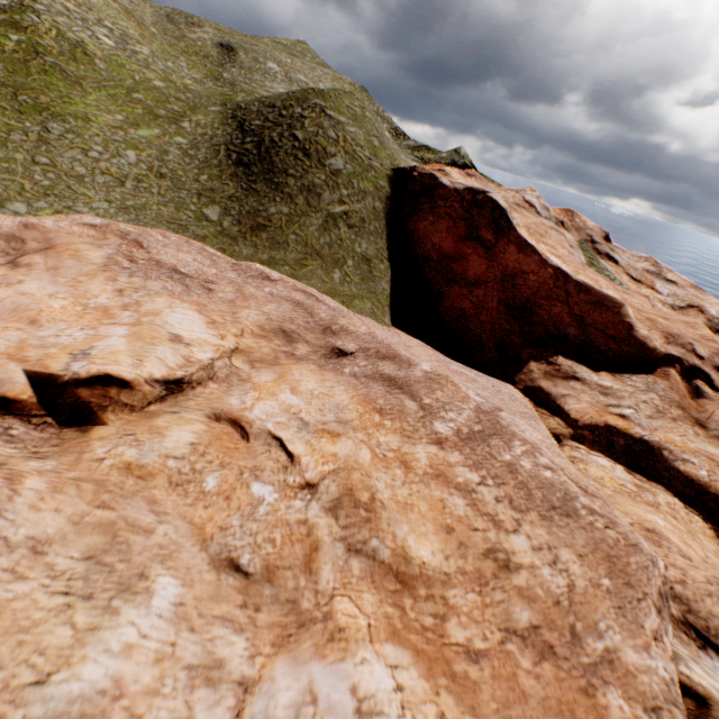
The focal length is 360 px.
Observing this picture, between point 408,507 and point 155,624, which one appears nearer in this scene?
point 155,624

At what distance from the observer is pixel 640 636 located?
9703 millimetres

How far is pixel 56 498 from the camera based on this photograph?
9.67 meters

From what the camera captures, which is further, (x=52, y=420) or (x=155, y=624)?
(x=52, y=420)

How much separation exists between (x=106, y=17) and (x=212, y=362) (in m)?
49.5

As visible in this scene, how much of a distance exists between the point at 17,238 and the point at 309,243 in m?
15.7

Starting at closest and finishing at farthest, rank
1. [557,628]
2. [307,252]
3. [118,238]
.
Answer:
[557,628] < [118,238] < [307,252]

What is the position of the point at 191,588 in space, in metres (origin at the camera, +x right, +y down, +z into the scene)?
(-4.36, 5.94, 9.34)

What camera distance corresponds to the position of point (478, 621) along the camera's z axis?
9766 millimetres

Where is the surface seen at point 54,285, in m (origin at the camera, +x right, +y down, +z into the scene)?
(-13.51, -3.26, 15.92)

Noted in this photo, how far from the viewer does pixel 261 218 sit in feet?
84.0

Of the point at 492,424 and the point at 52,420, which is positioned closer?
the point at 52,420

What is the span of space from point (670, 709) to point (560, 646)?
254 centimetres

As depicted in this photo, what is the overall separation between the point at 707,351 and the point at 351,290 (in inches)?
1030

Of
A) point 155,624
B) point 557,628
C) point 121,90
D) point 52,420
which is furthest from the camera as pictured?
point 121,90

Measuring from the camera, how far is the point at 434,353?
77.8 feet

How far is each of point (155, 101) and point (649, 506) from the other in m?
46.4

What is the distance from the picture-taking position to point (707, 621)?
37.3ft

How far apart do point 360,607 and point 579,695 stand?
5630 millimetres

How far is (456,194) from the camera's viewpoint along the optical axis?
93.6 feet

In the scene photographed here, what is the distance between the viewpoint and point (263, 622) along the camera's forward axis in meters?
9.10

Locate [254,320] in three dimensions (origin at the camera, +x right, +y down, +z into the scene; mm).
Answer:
(-5186, -1914, 17750)

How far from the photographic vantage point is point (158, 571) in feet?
30.6
